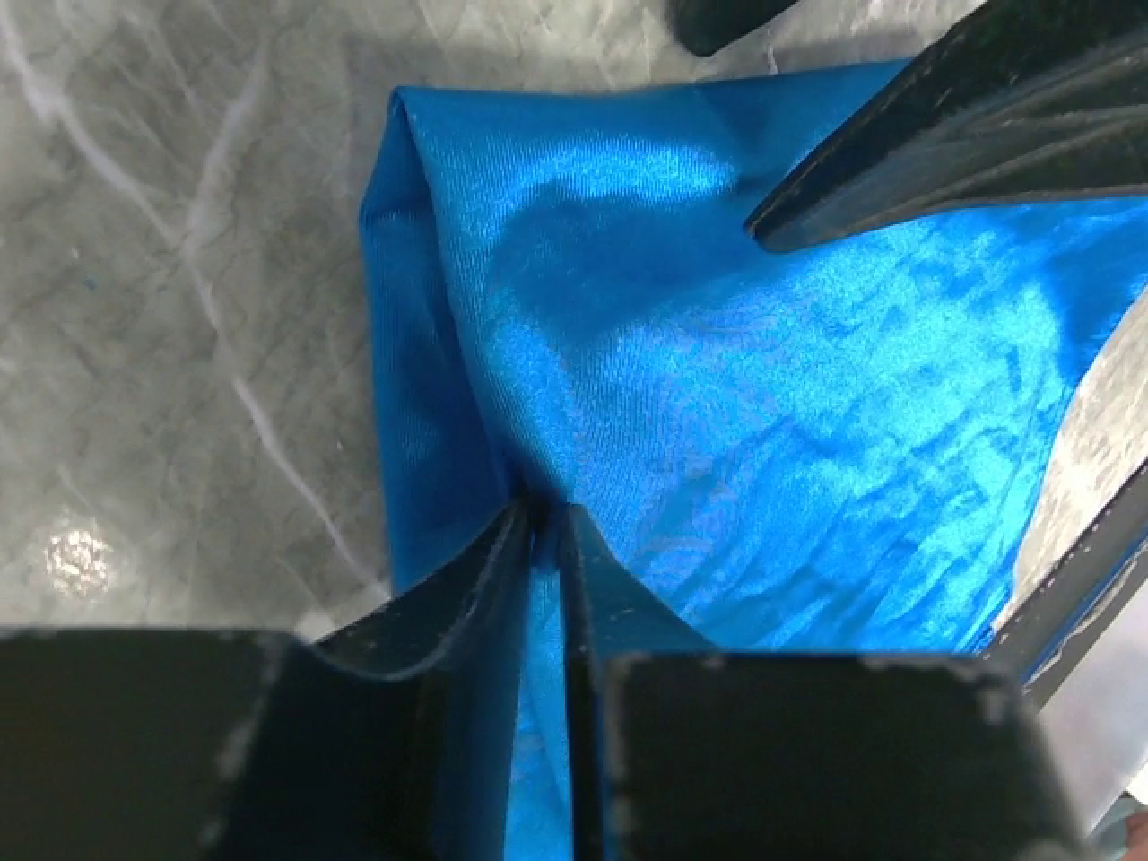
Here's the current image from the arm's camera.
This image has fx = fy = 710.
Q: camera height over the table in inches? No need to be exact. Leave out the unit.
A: 5
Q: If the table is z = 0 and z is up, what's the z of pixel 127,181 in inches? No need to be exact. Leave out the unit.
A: 0
